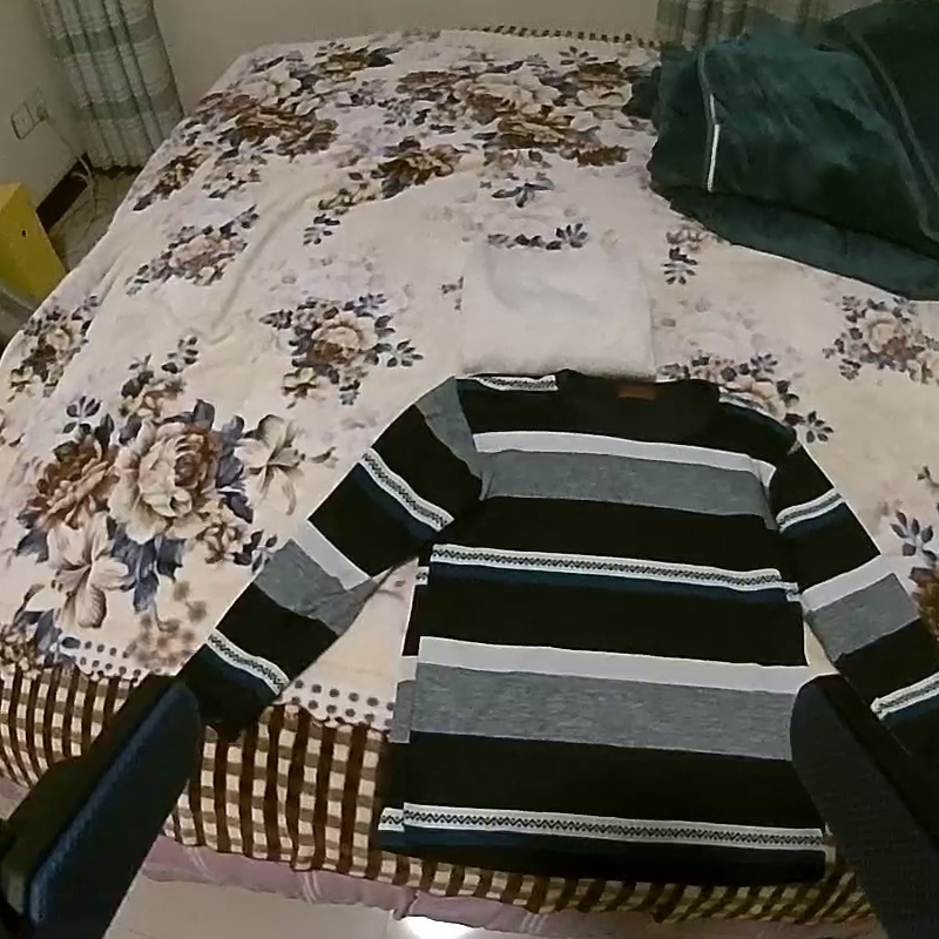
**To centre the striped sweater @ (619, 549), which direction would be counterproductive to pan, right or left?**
left

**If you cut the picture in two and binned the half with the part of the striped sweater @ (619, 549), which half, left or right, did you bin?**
right

